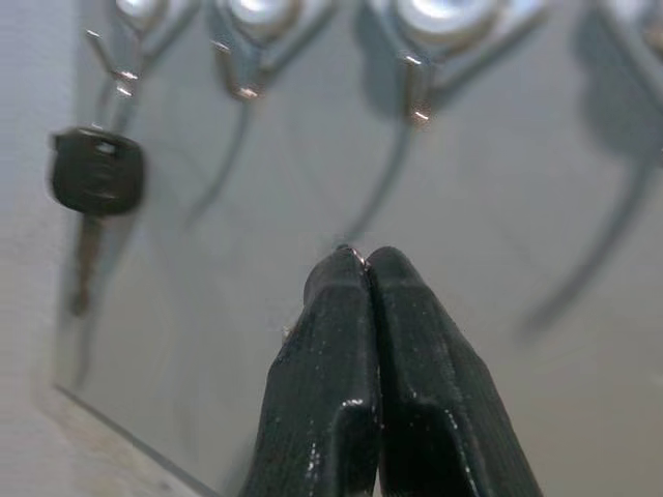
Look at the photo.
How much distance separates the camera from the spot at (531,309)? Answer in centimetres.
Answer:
12.1 centimetres
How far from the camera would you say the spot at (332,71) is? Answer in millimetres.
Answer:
146 millimetres
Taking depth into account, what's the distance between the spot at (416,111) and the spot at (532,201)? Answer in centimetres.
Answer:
4.5 centimetres
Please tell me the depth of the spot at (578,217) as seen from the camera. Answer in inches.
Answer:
4.5 inches
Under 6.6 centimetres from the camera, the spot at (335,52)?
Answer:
no
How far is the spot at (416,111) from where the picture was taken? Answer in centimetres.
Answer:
13.3 centimetres
